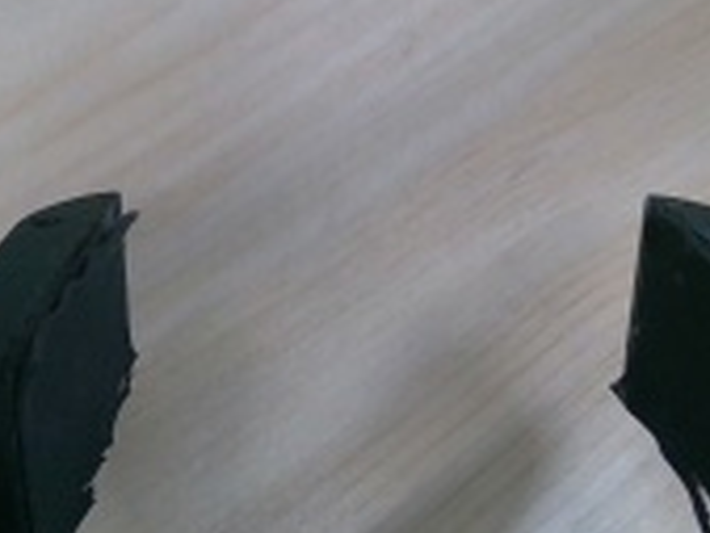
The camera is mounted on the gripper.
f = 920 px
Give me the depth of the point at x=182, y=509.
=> 10.8 cm
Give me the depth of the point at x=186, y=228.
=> 12.1 cm
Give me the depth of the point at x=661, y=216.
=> 9.4 cm
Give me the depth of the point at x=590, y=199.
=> 13.7 cm
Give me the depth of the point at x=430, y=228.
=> 12.9 cm
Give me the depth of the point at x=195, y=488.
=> 10.9 cm
